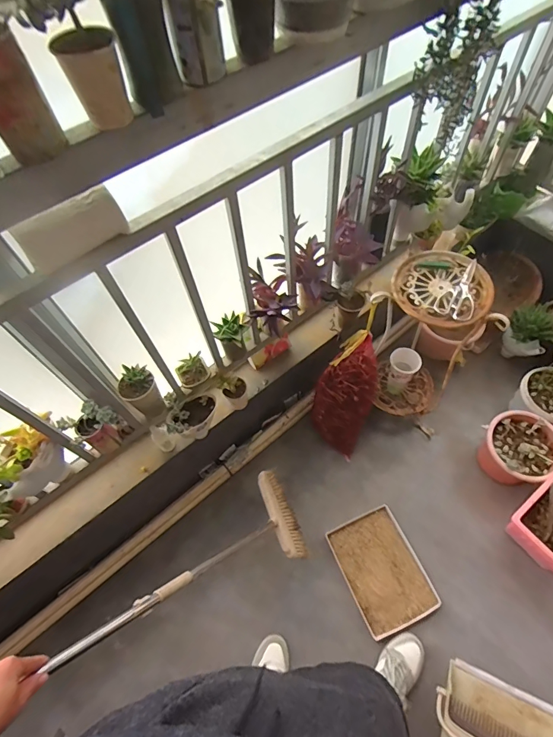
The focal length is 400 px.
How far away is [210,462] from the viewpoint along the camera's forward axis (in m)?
1.275

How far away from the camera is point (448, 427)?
1.338 m

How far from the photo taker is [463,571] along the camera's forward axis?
1.150m

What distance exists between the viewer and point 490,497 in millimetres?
1197

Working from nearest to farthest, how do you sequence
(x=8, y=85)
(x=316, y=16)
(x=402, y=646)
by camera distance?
1. (x=8, y=85)
2. (x=316, y=16)
3. (x=402, y=646)

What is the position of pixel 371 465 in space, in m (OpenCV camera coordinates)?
(0.306, 0.315, 1.284)

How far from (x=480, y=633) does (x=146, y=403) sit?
109.7 centimetres

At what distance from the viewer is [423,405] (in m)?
1.314

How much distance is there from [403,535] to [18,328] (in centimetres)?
110.5

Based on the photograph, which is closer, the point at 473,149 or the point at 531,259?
the point at 473,149

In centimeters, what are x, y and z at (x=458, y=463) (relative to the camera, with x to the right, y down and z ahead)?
(58.7, 30.9, 128.1)

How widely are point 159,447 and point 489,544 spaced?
0.985 meters

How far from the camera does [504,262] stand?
4.664 ft

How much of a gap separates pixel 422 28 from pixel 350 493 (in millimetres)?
1151

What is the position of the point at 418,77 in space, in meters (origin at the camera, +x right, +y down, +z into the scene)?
(0.275, -0.565, 0.771)

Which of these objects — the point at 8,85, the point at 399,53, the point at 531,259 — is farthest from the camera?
the point at 531,259

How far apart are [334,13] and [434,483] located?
1.129 m

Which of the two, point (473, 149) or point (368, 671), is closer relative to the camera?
point (368, 671)

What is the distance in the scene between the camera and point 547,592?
1102 millimetres

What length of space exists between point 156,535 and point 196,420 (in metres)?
0.426

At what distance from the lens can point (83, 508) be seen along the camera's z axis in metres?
1.011

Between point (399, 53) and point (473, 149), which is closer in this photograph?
point (399, 53)

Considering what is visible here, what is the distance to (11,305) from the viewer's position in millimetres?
573
